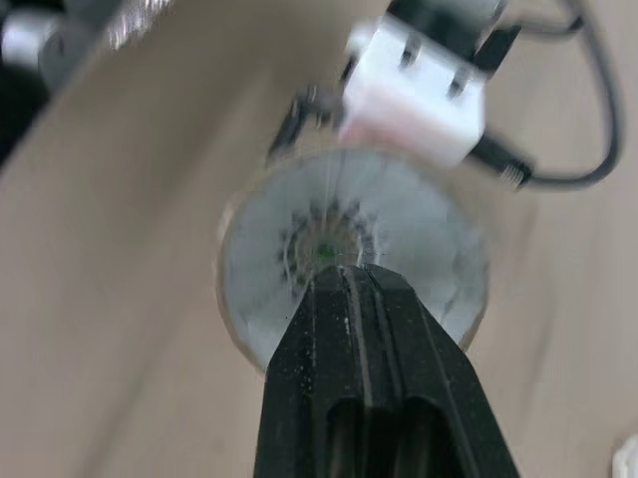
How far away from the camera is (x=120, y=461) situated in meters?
0.193

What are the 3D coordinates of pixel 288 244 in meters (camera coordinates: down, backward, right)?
(0.002, -0.119, -0.009)

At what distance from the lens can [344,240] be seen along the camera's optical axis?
0.401 feet

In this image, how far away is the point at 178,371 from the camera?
20.9 cm

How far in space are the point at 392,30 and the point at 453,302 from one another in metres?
0.101

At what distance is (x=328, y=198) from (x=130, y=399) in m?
0.160

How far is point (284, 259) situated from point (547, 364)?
244 millimetres

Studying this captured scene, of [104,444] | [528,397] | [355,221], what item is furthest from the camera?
[528,397]

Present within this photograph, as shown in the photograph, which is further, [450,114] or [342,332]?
[450,114]

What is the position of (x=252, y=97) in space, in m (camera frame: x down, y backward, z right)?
(-0.093, -0.254, -0.043)

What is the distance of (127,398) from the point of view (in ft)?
0.656

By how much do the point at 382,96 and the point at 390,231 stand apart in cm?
4.5

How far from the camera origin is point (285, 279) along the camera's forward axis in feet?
0.386

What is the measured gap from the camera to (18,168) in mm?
212

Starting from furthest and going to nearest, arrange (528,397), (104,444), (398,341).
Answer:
(528,397) > (104,444) > (398,341)

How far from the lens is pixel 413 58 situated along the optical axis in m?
0.138

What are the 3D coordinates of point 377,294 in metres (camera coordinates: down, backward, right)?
(0.010, -0.072, 0.011)

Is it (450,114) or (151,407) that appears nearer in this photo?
(450,114)

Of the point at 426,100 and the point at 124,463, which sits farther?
the point at 124,463

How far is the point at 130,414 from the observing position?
0.652 ft

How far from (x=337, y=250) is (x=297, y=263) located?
0.013 meters

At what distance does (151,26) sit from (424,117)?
0.695 ft

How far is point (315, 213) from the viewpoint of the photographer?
4.77 inches
